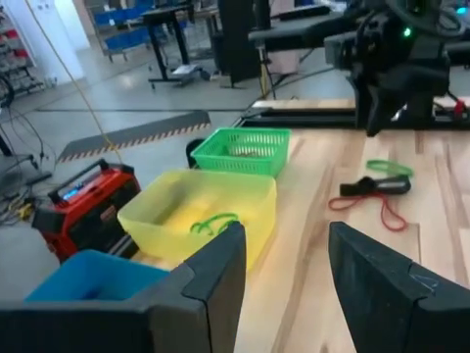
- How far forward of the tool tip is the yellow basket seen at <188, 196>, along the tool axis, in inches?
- roughly 14.6 inches
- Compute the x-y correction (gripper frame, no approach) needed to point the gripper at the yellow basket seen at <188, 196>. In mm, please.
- left by 125 millimeters, then down by 143 millimeters
